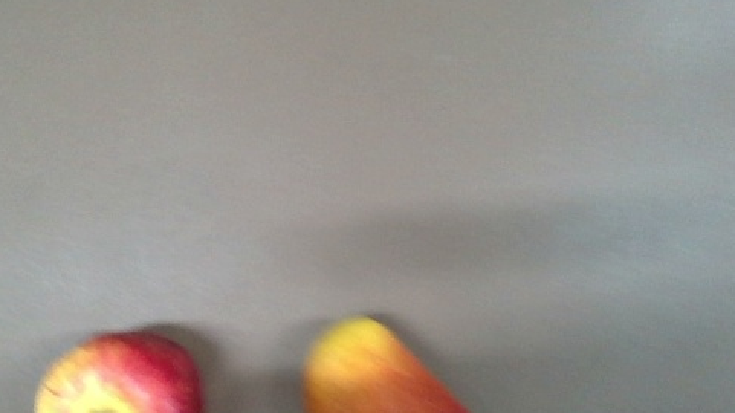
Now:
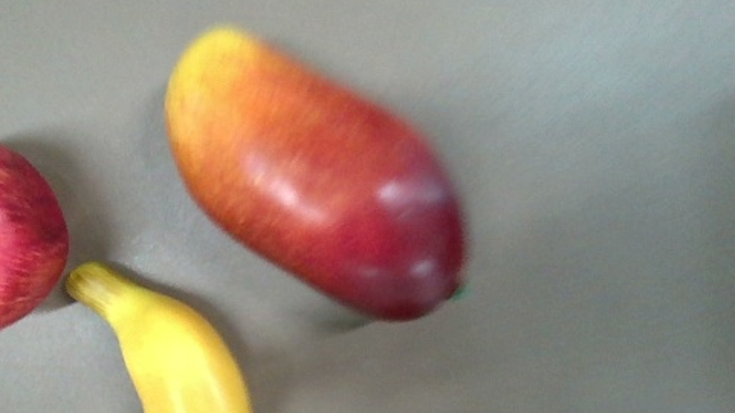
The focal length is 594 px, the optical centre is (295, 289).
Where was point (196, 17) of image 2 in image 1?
[340, 276]
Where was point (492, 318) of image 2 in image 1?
out of view
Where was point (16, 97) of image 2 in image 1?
[189, 293]
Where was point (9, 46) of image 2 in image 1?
[196, 257]
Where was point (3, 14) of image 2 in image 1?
[199, 233]
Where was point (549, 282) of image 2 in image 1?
out of view
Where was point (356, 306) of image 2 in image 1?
out of view
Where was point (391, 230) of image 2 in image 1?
out of view
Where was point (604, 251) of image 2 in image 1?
out of view
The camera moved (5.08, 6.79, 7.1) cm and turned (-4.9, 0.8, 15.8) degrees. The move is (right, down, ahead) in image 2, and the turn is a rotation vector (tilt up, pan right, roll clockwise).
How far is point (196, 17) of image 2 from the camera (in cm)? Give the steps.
In image 1: (340, 276)
Lens distortion: small
Corrected for the turn = (340, 276) rotated by (4.9, -0.8, -15.8) degrees = (320, 215)
Shift in y = 215 - 17 = 198 px
Pixels from centre = 215 - 289 = -74 px
Depth = (focal length * move down - pixels from centre * move ahead) / shift = (594 * 6.79 - (-74) * 7.1) / 198 = (4033.26 - (-525.4)) / 198 = 4558.66 / 198 = 23.0 cm
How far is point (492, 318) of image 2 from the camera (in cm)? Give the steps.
In image 1: out of view, so can't triangulate
Depth by eye: about 24.3 cm
